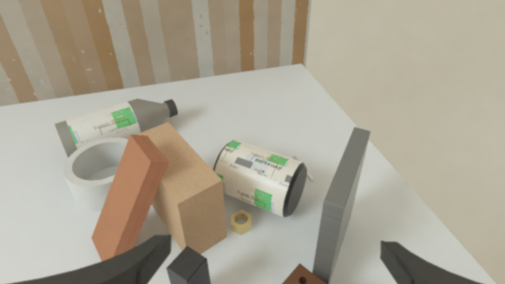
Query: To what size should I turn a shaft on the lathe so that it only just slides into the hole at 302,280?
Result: 8 mm
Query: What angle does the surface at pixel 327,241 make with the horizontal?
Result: 90°
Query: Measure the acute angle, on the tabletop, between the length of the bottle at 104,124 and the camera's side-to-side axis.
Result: 34°
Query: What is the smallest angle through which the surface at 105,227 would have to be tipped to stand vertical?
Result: 31°
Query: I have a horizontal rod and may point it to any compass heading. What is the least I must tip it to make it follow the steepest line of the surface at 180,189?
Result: 0°
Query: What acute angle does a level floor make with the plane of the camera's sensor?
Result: 50°
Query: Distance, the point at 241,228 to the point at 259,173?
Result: 72 mm
